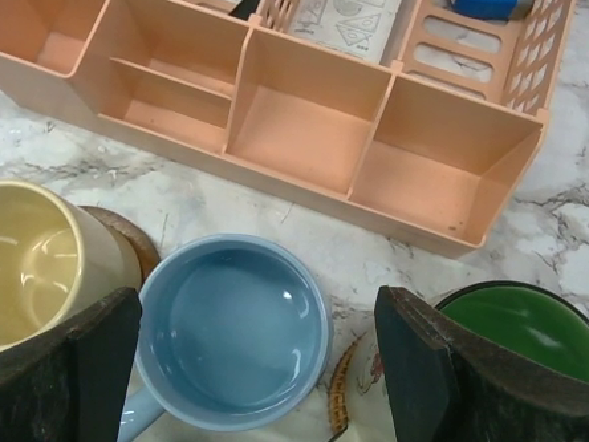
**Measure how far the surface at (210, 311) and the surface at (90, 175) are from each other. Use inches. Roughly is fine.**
5 inches

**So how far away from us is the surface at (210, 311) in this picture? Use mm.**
307 millimetres

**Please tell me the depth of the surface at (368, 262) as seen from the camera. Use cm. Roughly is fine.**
34 centimetres

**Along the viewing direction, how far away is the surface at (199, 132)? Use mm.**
348 millimetres

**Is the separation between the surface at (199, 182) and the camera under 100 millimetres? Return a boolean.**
false

